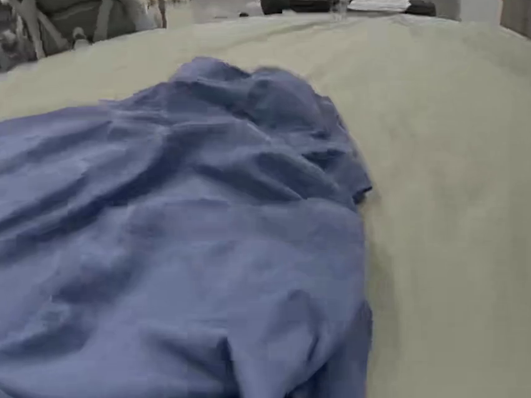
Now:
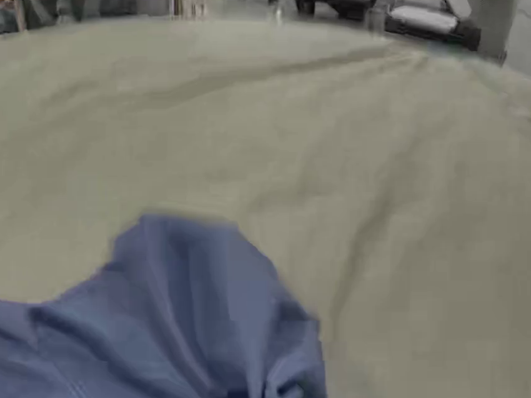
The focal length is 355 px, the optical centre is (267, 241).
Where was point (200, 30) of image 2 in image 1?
[194, 31]
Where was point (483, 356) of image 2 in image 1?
[379, 108]
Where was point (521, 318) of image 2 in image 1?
[404, 99]
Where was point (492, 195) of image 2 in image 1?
[391, 67]
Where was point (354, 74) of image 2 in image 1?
[306, 35]
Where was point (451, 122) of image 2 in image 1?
[371, 46]
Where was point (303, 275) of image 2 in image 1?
hidden
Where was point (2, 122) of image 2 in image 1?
[81, 88]
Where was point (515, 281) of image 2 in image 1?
[401, 90]
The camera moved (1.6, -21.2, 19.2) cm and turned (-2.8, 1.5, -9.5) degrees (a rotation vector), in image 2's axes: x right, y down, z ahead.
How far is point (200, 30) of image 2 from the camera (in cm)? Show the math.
In image 1: (194, 31)
Lens distortion: too large to triangulate
Depth by eye ~ 57.3 cm
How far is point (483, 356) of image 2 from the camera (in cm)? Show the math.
In image 1: (379, 108)
Lens distortion: too large to triangulate
Depth by eye ~ 17.4 cm
